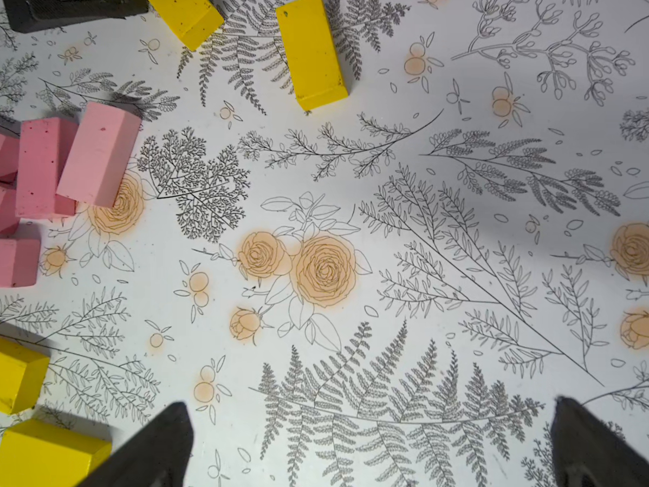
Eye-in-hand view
### How long is the small yellow block at (x=310, y=51) at its longest point?
Roughly 0.063 m.

### For a two-finger grasp, how wide is the small yellow block at (x=310, y=51)?
Roughly 0.029 m.

### Depth reading at the small yellow block at (x=310, y=51)?
Roughly 0.221 m.

